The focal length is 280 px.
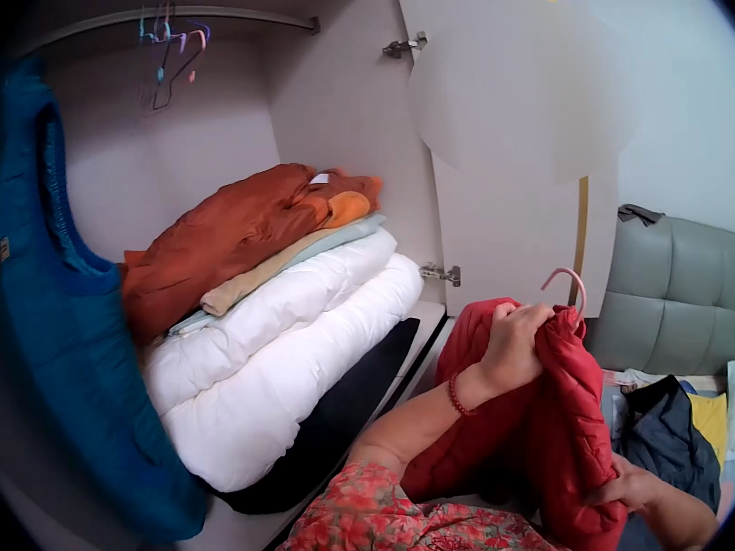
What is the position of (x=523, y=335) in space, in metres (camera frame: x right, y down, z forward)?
(0.164, 0.064, 0.260)

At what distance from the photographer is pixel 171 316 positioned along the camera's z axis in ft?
1.24

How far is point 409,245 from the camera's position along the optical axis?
0.76 metres

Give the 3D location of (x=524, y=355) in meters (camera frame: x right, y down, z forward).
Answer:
(0.166, 0.085, 0.257)

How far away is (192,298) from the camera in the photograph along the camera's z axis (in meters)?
0.40

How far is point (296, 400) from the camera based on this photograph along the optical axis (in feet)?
1.40

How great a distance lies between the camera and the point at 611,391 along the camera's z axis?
2.182ft

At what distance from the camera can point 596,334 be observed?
0.78m

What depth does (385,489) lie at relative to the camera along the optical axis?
231 mm

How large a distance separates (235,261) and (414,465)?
1.700ft

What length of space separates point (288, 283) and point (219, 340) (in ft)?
0.52

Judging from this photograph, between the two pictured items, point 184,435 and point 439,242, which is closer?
point 184,435

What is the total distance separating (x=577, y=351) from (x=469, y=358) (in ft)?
0.73

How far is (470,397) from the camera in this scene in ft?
0.93

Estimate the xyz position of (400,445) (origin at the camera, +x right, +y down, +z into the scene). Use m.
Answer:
(0.042, 0.221, 0.318)

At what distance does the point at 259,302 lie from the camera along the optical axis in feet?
1.45

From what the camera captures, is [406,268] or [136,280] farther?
[406,268]

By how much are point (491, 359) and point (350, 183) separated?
1.597ft

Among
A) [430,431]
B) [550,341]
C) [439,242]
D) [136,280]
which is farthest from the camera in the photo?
[439,242]

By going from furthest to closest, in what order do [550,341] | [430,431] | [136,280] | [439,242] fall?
[439,242], [136,280], [430,431], [550,341]

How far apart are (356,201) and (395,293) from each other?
0.24 m

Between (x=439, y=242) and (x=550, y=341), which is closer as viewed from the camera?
(x=550, y=341)

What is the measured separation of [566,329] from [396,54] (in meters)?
0.65
